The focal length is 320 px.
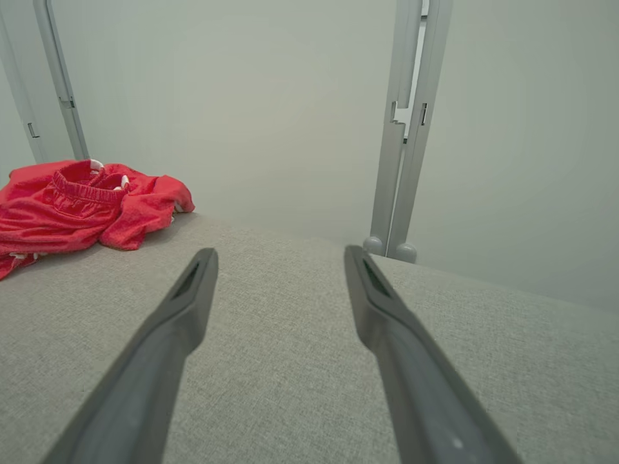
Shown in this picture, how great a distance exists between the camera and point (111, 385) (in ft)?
0.188

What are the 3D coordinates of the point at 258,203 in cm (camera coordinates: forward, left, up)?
(77.7, 12.7, 7.1)

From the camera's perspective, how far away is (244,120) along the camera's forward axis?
0.702m

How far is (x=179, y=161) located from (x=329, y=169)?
1.424ft

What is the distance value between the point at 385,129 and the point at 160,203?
418 mm

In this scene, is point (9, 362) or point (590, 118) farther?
point (590, 118)

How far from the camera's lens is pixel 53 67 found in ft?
2.824

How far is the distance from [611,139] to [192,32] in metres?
0.771

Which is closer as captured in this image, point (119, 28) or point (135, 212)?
point (135, 212)

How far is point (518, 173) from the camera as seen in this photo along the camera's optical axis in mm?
538

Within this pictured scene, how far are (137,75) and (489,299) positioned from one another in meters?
0.908

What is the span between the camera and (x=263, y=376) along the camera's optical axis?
205 millimetres

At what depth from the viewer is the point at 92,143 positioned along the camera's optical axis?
97.0 centimetres

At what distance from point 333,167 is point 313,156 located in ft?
0.164

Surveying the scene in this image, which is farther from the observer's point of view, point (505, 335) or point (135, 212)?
point (135, 212)

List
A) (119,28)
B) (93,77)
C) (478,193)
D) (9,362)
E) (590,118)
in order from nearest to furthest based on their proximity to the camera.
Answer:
(9,362), (590,118), (478,193), (119,28), (93,77)

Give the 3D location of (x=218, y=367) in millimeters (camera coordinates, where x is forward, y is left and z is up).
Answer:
(209, 61, -92)

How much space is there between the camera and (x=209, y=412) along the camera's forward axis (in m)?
0.181

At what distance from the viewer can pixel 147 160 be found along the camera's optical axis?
2.909ft

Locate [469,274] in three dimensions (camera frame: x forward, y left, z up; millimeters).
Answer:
(631, -297, -79)

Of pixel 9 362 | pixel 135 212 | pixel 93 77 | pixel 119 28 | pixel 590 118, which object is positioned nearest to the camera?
pixel 9 362

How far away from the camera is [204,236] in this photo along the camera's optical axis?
39.0cm

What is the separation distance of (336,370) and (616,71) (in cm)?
54.4
